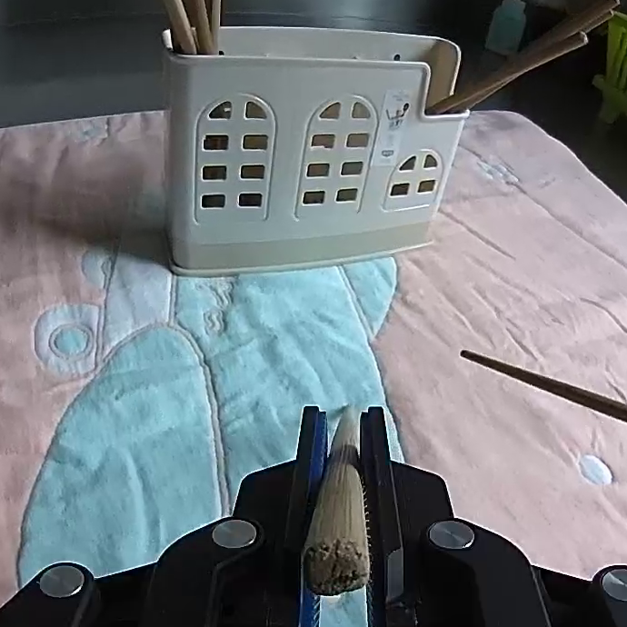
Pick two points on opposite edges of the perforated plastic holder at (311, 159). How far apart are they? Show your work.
Actual size: about 15.8 cm
Edges: (315, 29), (317, 266)
Size in the image = sqrt((317 - 315)^2 + (266 - 29)^2) = 237 px
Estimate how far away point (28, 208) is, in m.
0.372
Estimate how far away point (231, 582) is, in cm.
7.0
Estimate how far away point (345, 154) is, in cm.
33.1
